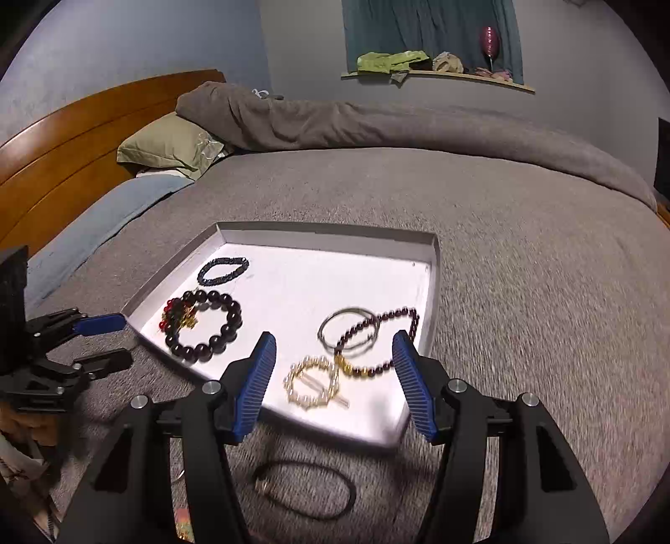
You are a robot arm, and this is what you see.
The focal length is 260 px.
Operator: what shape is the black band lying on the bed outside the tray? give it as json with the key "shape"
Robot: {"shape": "oval loop"}
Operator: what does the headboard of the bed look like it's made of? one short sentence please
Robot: it looks like it's made of polished wood.
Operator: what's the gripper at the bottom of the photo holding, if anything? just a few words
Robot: nothing, its jaws are open
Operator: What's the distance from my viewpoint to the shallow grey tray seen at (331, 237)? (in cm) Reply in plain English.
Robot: About 27.6 cm.
